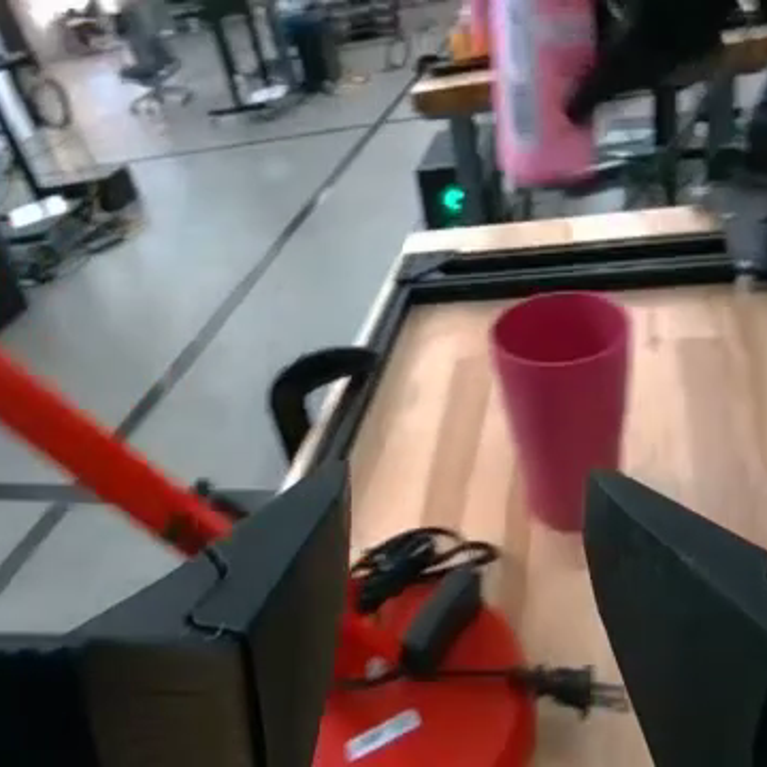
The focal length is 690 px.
[request] In your own frame, how far and which ways do you need to move to touch the pink paint bottle seen at (533, 41)?
[reply] Right: 0.053 m, then up: 0.102 m, then forward: 0.289 m
[request] Is the red cup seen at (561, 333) less than 0.1 m from where the fingers end?
[reply] No
